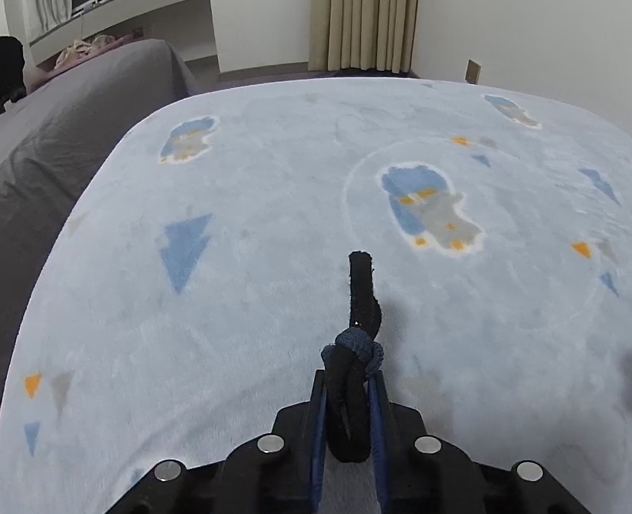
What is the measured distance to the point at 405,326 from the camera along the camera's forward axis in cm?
14.0

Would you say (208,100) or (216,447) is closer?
(216,447)

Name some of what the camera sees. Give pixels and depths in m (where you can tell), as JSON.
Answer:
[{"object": "black hair tie", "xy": [355, 345]}, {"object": "pale blue blanket", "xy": [267, 193], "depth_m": 0.207}, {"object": "grey-covered bed", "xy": [22, 165]}]

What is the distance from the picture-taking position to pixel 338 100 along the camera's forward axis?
30.7 cm

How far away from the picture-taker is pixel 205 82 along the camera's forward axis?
1.702m

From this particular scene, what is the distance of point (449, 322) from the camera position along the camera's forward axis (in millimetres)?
139

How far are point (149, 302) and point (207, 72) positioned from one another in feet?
7.138

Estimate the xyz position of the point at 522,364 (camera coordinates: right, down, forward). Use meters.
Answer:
(0.091, 0.046, 0.121)

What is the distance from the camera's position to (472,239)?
6.82 inches

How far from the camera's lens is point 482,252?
167mm

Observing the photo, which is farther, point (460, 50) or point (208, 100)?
point (460, 50)

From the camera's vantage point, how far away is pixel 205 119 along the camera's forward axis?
29.9 centimetres

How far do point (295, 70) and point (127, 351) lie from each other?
189.1 centimetres

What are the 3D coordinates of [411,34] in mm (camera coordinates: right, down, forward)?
(452, -1176, 1404)

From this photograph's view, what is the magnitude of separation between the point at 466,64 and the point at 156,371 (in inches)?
51.52

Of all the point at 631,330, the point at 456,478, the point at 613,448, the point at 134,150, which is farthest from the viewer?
the point at 134,150

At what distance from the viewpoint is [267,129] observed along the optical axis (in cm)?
26.7

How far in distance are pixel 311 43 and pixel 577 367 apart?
1.808m
